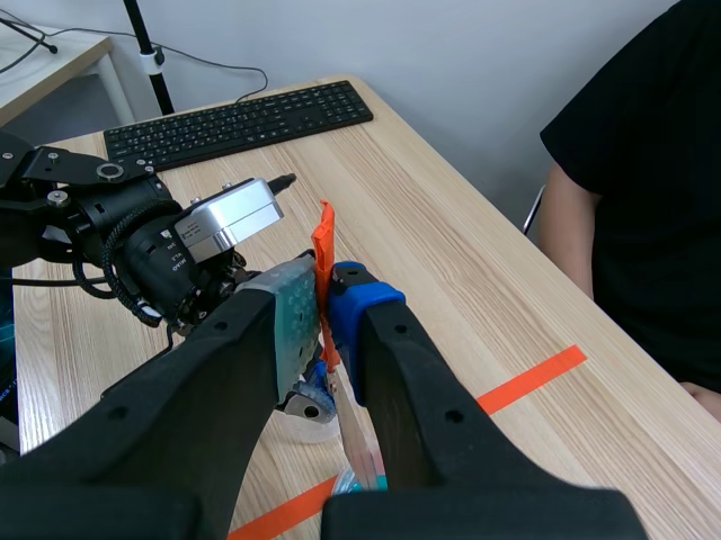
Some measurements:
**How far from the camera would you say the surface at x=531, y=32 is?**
741 millimeters

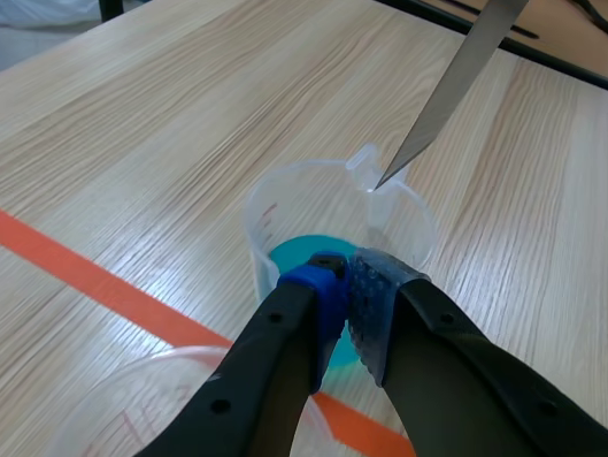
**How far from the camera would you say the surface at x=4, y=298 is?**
265 millimeters

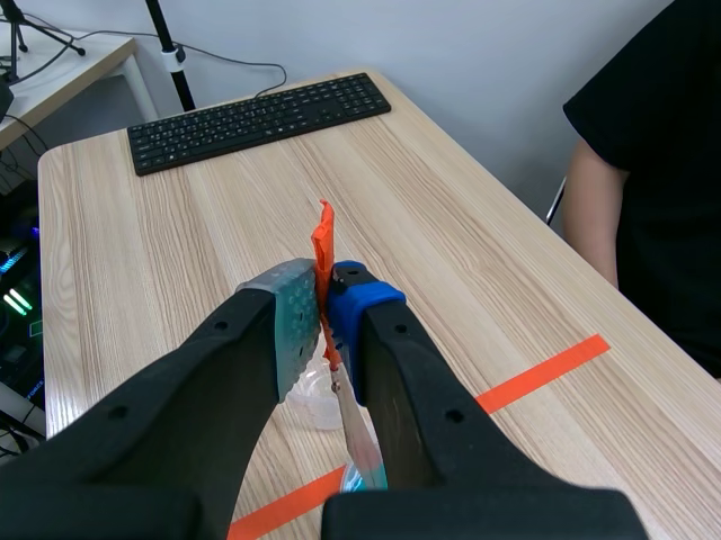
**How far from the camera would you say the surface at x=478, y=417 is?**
66 millimeters

